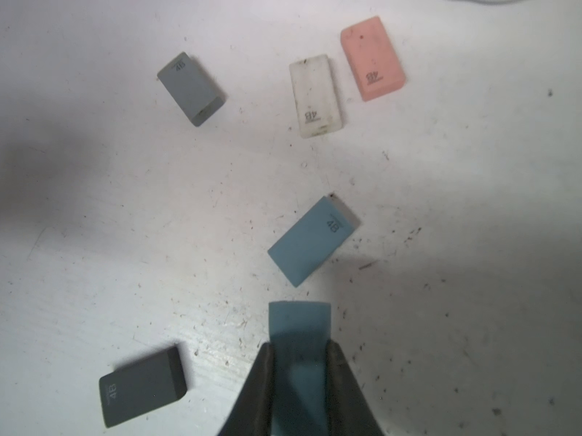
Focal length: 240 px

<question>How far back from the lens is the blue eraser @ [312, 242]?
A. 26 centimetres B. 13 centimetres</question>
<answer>B</answer>
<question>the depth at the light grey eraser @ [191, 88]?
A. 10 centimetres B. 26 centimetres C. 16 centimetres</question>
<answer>C</answer>
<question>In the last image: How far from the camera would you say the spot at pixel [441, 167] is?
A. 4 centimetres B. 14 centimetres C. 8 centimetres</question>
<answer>B</answer>
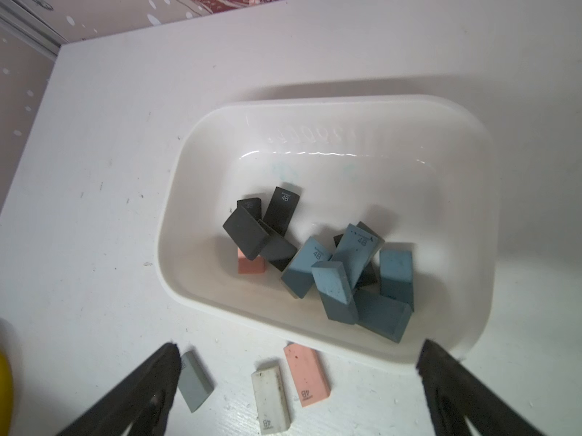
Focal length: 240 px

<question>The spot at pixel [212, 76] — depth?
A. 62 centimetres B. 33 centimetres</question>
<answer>B</answer>
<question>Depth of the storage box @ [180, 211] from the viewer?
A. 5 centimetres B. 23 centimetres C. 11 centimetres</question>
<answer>B</answer>
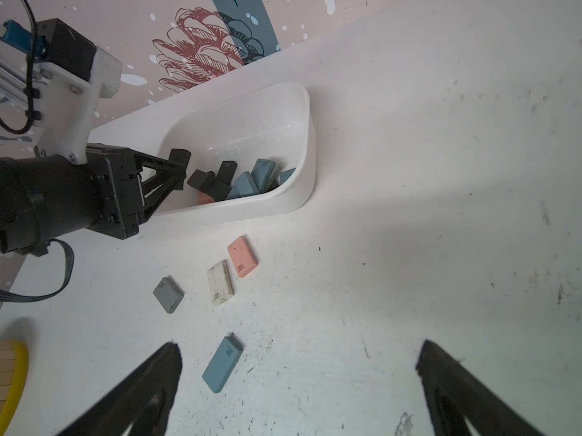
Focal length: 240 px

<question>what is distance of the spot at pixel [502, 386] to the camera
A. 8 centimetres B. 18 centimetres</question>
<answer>B</answer>
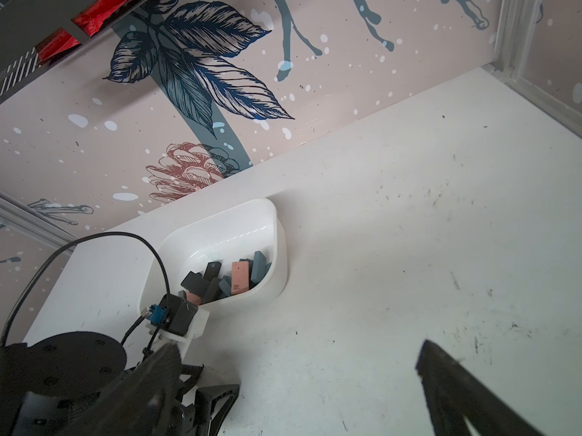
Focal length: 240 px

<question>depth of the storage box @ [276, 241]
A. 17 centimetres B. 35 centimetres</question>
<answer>B</answer>
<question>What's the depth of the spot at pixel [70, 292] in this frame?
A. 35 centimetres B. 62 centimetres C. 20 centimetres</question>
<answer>B</answer>
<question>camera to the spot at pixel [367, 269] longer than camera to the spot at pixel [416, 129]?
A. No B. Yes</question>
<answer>A</answer>
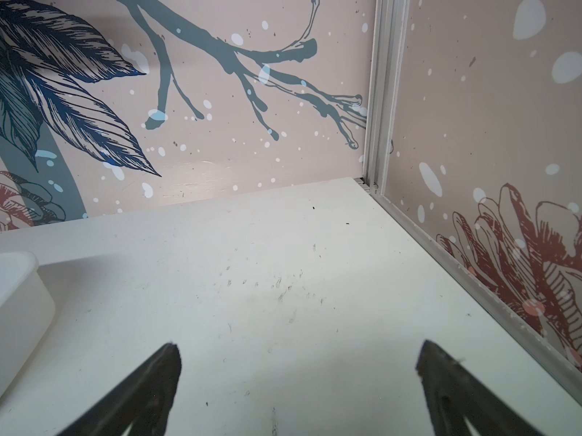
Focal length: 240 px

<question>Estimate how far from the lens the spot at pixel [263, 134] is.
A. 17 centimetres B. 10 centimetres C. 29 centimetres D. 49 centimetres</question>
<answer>D</answer>
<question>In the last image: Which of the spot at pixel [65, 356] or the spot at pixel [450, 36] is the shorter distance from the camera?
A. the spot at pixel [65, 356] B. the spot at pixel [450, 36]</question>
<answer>A</answer>
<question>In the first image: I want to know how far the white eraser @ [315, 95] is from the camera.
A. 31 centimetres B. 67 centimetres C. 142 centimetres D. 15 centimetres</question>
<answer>D</answer>
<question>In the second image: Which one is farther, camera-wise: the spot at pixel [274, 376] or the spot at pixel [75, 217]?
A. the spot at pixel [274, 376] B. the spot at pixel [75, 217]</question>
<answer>B</answer>
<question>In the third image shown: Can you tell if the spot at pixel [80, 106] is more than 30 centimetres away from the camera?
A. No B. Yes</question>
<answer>A</answer>
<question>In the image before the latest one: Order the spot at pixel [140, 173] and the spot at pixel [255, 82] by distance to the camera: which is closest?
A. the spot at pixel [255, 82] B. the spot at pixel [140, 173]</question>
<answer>A</answer>
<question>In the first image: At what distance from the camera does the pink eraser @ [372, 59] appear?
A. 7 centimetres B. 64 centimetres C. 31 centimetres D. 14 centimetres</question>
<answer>D</answer>
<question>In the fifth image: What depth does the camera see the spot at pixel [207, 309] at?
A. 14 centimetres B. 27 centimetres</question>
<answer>B</answer>
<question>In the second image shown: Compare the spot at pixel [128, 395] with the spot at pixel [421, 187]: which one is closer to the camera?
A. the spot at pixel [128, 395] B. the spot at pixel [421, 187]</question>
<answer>A</answer>
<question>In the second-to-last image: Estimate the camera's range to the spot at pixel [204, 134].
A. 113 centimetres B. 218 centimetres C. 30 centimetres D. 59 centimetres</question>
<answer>D</answer>
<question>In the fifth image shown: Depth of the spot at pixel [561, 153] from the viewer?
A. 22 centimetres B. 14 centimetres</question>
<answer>A</answer>
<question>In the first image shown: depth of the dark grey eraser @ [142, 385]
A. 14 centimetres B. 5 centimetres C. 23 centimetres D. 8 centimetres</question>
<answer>A</answer>
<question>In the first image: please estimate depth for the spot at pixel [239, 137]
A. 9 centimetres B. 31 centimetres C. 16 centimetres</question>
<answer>C</answer>
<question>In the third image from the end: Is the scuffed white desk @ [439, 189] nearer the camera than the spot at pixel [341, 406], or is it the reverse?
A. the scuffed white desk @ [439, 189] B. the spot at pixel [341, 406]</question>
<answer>B</answer>
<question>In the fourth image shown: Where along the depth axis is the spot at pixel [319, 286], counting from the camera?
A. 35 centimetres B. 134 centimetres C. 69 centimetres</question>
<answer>A</answer>
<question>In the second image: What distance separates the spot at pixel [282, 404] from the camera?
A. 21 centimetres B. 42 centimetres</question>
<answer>A</answer>
